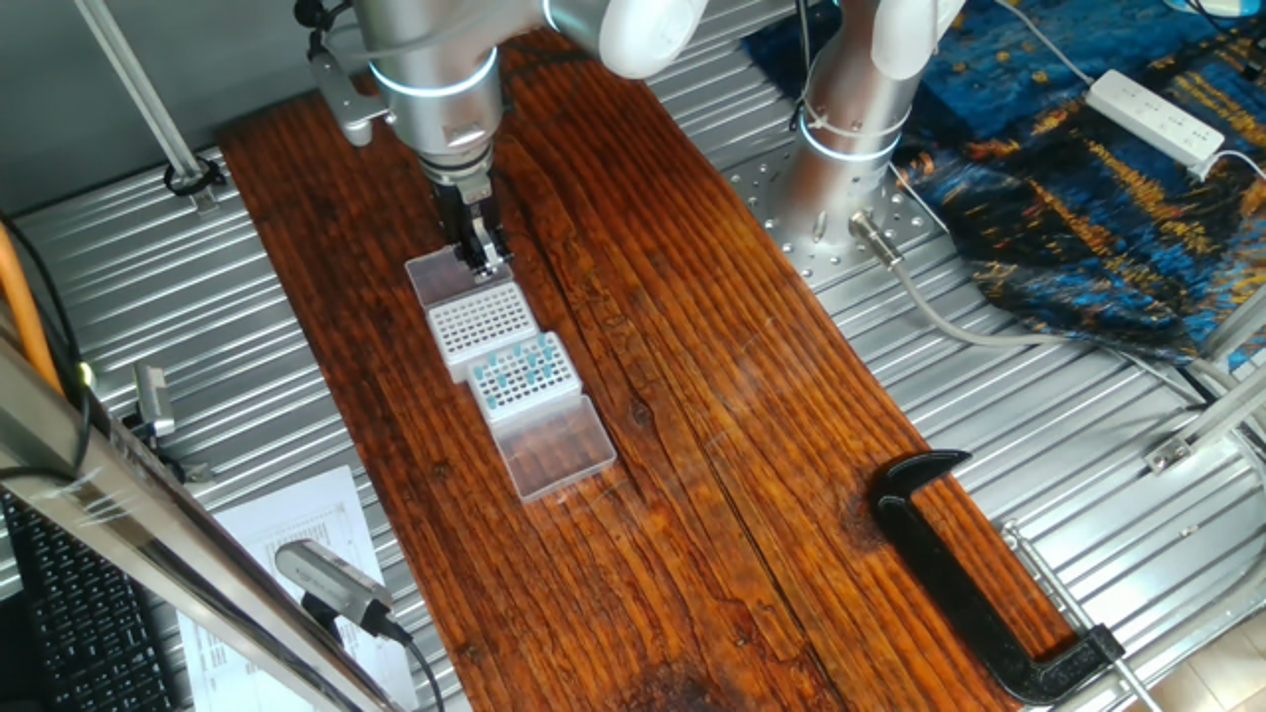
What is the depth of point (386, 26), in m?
0.652
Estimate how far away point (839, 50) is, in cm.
100.5
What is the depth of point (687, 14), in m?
0.672
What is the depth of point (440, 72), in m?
0.690
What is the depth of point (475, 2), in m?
0.656
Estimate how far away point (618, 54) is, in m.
0.659
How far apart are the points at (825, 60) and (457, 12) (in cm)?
52.2
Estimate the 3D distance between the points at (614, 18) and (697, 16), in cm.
7.8
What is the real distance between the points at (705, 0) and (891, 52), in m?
0.353
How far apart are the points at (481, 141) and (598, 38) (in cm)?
16.3
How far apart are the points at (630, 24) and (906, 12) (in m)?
0.397
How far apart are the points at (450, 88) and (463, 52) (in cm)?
3.3
